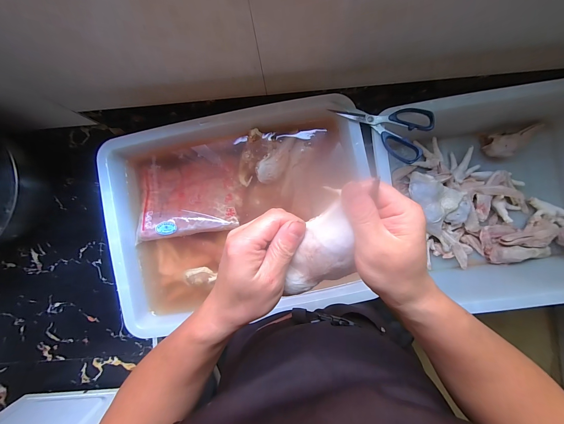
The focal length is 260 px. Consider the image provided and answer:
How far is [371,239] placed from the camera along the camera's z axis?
0.207 m

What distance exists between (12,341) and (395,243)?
849mm

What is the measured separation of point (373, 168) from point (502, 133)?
349 millimetres

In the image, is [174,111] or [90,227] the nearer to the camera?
[174,111]

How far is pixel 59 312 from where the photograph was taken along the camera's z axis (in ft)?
2.002

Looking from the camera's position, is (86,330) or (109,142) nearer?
(109,142)

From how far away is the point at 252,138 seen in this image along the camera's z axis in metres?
0.511

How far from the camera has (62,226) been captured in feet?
1.953

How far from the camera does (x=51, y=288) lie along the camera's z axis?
0.610 m

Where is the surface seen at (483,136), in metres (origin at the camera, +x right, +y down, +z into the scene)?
(0.458, -0.173, 0.584)

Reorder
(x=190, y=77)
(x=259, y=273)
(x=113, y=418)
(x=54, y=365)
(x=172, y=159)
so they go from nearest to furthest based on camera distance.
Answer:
(x=259, y=273)
(x=113, y=418)
(x=190, y=77)
(x=172, y=159)
(x=54, y=365)

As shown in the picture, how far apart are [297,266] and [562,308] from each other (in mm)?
1679

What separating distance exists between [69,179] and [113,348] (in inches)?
16.17

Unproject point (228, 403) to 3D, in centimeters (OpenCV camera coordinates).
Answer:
(-5.2, 18.8, 25.2)

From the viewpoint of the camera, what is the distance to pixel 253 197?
54.2 cm

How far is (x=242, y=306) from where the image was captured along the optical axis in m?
0.222

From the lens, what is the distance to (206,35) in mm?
349

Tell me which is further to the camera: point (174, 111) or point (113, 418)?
point (174, 111)

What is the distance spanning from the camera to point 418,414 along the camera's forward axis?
0.213m

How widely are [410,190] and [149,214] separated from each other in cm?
54.6

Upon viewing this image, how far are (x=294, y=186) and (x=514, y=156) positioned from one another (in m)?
0.525

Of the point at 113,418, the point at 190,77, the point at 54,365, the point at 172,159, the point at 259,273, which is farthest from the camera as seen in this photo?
the point at 54,365

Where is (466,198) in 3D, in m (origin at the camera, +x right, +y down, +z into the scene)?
(0.387, -0.029, 0.538)
